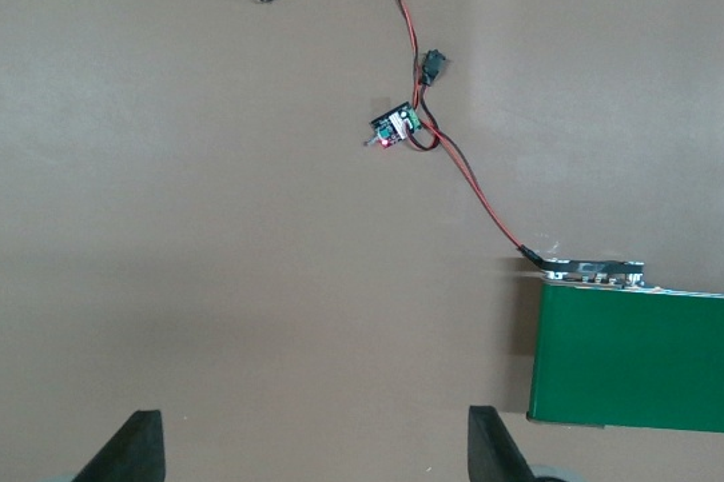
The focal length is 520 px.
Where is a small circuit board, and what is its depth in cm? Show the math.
Location: (393, 126)
Endpoints: (371, 138), (415, 116)
Size in pixels = sqrt((415 - 371)^2 + (138 - 116)^2) = 49 px
Actual size: about 5.6 cm
Distance = focal length * actual size / size in pixels = 520 * 5.6 / 49 = 59.4 cm
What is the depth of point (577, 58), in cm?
59.2
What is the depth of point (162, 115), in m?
0.599
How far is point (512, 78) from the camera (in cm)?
59.5
